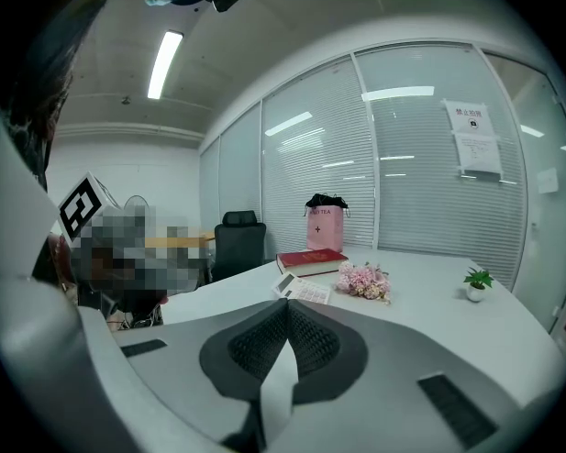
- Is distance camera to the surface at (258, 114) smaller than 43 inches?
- no
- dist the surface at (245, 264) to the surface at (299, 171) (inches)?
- That's roughly 39.8 inches.
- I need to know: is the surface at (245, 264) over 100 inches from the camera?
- no
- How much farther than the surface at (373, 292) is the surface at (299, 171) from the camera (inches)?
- 33.5 inches more distance.
